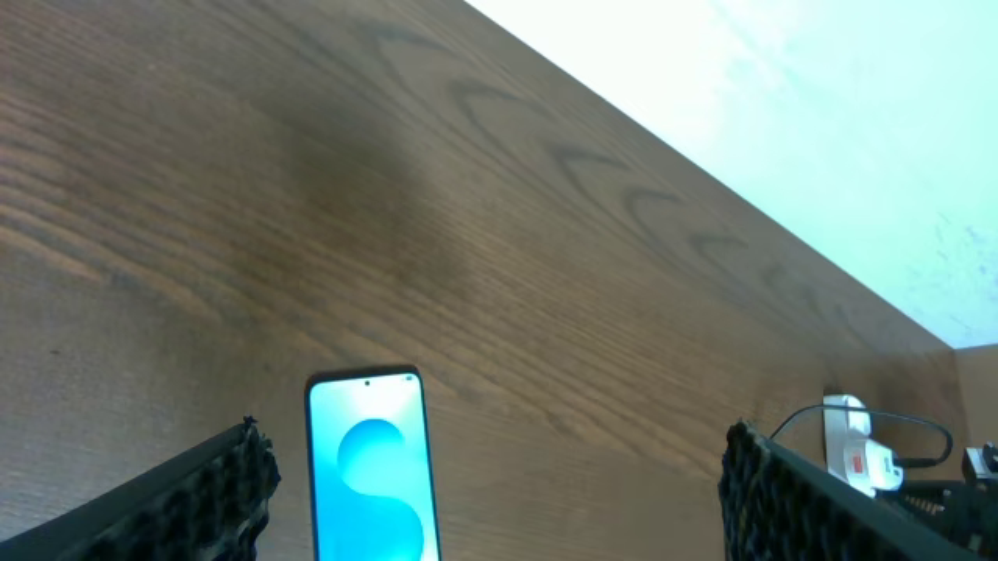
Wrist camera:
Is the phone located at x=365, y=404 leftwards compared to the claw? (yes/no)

Yes.

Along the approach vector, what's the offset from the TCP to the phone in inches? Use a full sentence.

To be level with the phone, the gripper must still advance 7.2 inches.

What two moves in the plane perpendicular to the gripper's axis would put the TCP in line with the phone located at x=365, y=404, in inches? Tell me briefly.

Go 3.4 inches left and 5.5 inches down.

